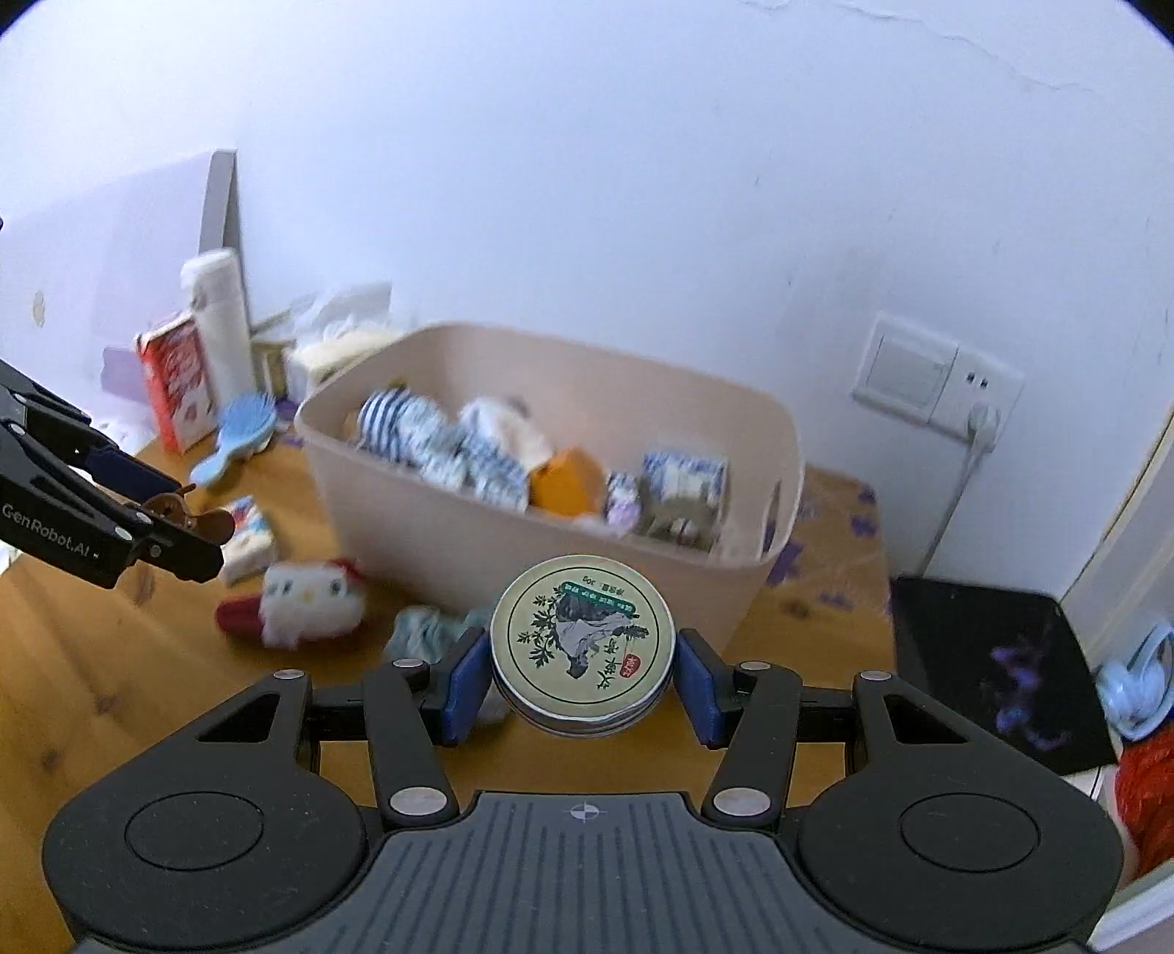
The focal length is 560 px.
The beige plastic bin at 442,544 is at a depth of 11 inches.
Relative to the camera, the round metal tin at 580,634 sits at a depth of 5 inches.
